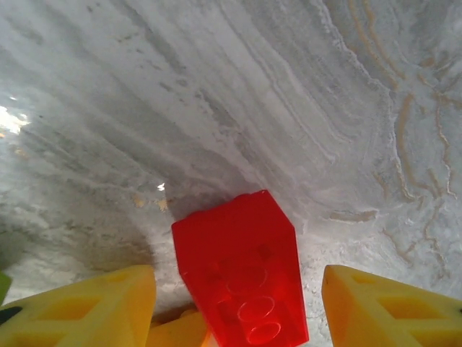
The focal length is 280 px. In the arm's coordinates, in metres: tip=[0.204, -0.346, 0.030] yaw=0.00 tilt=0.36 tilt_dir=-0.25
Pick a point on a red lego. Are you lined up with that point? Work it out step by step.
Red lego: pixel (242, 278)
Going straight down, the gripper lands at: (238, 280)
Gap right in the picture ≈ -0.002 m
Gap up in the picture ≈ 0.009 m
Picture right, in the arm's axes = (cos(yaw), sin(yaw)) = (cos(0.00), sin(0.00)) = (1.000, 0.000)
Picture up, in the arm's axes = (-sin(yaw), cos(yaw)) = (0.000, 1.000)
Move = gap right × picture right + gap up × picture up = -0.002 × (1.000, 0.000) + 0.009 × (0.000, 1.000) = (-0.002, 0.009) m
Goal = tip + move = (0.204, -0.346) + (-0.002, 0.009) = (0.202, -0.337) m
Distance to move = √((-0.002)² + 0.009²) = 0.009 m
Lined up (within 0.02 m)? 0.009 < 0.02, so yes
